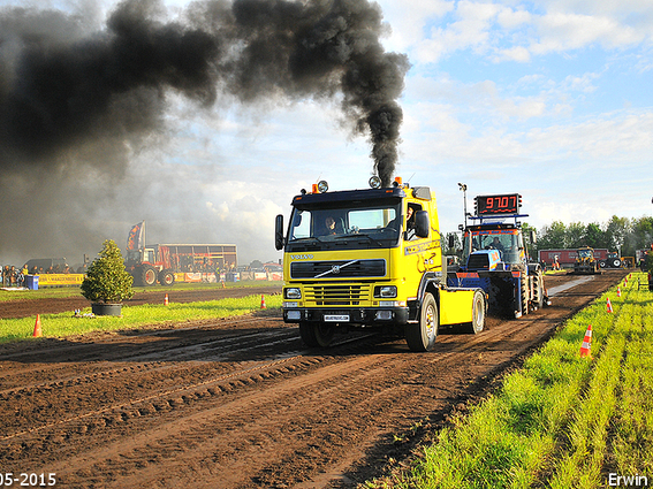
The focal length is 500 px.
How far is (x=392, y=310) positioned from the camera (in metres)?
8.35

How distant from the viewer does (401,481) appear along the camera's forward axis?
366cm

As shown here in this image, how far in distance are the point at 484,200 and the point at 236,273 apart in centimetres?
4249

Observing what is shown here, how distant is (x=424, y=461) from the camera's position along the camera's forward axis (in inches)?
158

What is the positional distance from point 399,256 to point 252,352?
343 centimetres

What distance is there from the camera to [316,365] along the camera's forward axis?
8268 millimetres

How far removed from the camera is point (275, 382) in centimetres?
699

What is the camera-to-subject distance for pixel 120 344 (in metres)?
10.9

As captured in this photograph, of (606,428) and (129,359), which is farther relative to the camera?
(129,359)

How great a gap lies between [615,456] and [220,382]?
4871 mm

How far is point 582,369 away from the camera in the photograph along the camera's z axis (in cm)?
676

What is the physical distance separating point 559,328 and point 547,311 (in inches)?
223

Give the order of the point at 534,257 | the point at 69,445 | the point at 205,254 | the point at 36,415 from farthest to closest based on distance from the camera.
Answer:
the point at 205,254 → the point at 534,257 → the point at 36,415 → the point at 69,445

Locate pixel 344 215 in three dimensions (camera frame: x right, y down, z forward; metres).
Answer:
(0.34, -0.52, 9.06)

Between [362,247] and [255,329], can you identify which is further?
[255,329]

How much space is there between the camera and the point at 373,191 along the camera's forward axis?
8935 millimetres

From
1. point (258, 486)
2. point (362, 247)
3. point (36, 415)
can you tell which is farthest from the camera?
point (362, 247)

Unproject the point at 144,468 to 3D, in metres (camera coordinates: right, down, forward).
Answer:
(-1.47, 1.81, 4.03)

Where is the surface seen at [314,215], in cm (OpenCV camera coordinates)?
(-21, -53, 928)

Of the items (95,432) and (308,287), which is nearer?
(95,432)

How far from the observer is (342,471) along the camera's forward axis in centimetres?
397

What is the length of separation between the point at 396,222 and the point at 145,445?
5511 mm

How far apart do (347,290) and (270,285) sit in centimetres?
3619
